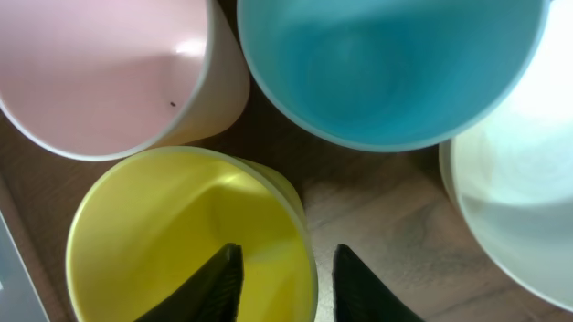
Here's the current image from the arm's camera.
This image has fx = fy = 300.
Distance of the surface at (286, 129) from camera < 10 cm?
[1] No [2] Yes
1
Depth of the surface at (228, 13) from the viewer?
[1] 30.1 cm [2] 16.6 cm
2
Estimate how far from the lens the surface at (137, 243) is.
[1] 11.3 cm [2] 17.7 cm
1
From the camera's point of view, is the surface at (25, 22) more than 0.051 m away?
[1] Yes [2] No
1
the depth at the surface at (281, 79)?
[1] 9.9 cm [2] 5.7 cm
1
